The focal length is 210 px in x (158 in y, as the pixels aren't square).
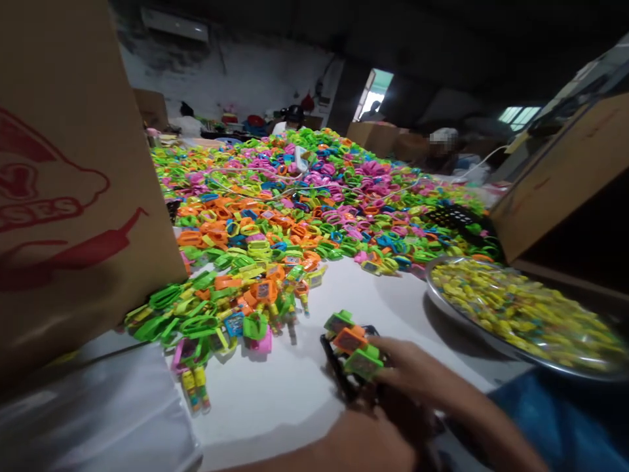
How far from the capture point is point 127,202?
23.9 cm

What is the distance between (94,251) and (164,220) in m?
0.101

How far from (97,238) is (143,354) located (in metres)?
0.253

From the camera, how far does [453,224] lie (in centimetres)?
91.2

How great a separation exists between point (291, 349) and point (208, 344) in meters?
0.148

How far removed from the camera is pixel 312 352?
1.222 feet

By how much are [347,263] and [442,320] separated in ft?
0.926

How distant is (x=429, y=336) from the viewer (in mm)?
472

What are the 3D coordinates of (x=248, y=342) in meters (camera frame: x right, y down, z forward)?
(-0.118, 0.251, 0.351)

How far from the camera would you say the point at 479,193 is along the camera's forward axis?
4.200 ft

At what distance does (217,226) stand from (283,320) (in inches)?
15.72

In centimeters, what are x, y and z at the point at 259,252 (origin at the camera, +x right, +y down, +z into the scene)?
(-14.9, 5.9, 53.8)

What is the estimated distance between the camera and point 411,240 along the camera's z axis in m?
0.759

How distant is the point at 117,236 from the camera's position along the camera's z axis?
0.825ft

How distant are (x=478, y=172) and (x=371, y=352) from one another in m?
3.755

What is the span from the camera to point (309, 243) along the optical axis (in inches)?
26.71

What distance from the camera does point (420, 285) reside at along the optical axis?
0.627 m

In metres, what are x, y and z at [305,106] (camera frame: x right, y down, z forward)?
(-0.286, -4.881, 5.885)
